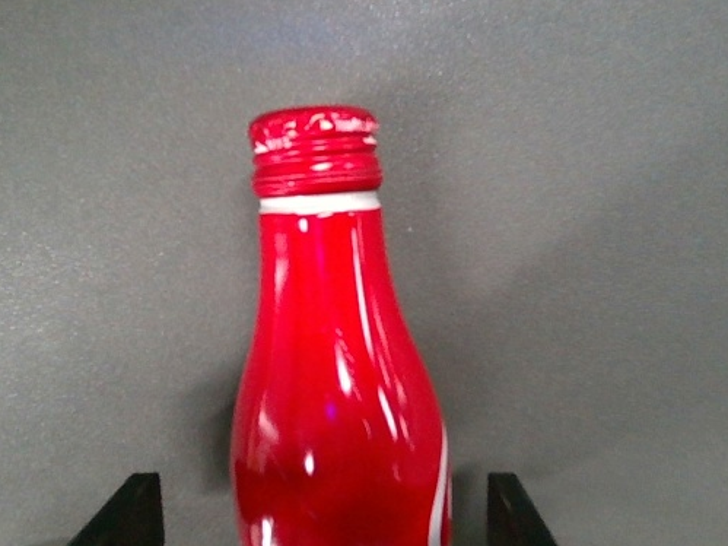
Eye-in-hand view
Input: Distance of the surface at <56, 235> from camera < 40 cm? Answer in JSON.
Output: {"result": true}
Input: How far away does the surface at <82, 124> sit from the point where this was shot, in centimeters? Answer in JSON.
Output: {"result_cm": 14}
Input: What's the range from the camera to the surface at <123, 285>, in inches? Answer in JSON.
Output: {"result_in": 6}
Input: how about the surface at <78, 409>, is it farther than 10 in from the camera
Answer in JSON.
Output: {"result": false}
